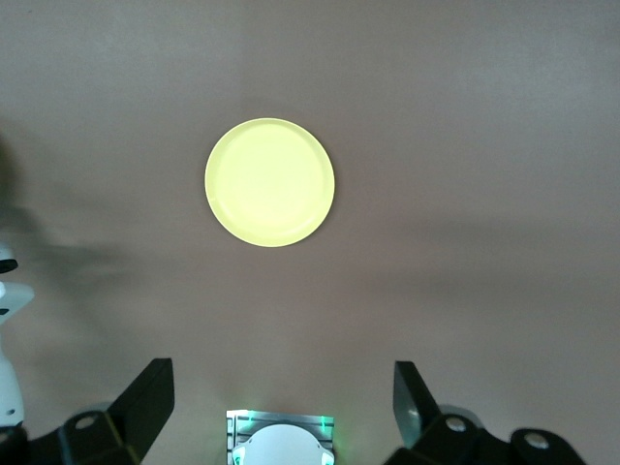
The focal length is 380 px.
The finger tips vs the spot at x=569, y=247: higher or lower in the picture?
Lower.
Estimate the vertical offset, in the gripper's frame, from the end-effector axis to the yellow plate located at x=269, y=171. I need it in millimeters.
105 mm up.
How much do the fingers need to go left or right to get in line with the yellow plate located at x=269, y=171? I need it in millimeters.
47 mm left.
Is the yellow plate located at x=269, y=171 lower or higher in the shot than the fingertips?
Higher.
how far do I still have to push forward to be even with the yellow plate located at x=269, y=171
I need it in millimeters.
Roughly 395 mm.
